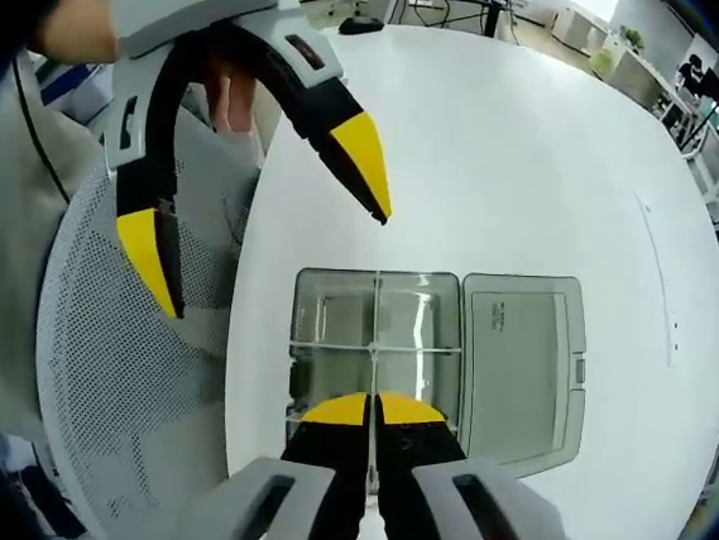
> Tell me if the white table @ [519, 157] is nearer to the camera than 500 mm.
yes
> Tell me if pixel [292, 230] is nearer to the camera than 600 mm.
yes
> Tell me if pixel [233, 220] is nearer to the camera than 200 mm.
no
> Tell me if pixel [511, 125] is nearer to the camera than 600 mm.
yes
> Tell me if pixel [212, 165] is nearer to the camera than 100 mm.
no
